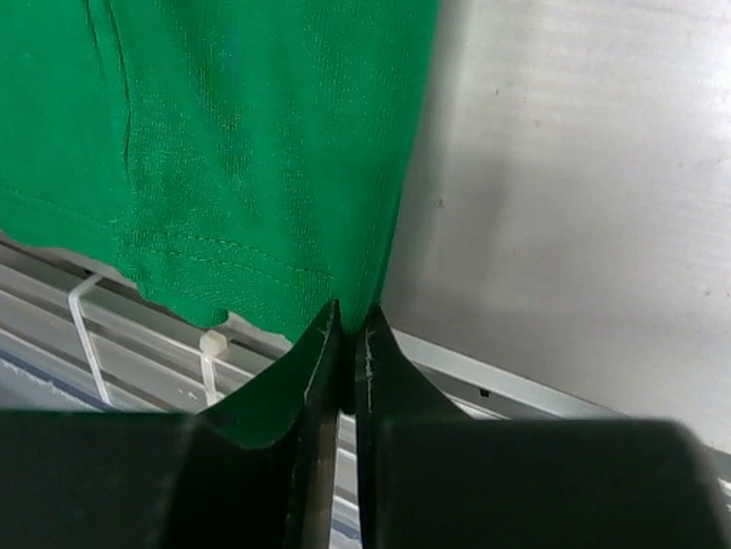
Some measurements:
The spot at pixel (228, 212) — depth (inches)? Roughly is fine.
Maybe 6 inches.
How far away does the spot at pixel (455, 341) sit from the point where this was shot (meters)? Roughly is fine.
I'd estimate 0.15 meters.
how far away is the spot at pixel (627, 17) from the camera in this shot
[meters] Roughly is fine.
Roughly 0.09 meters.
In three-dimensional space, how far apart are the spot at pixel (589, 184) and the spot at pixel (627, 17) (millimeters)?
Approximately 31 millimeters.
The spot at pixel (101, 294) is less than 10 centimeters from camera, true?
no
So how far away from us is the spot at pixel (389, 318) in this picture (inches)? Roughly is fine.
6 inches.
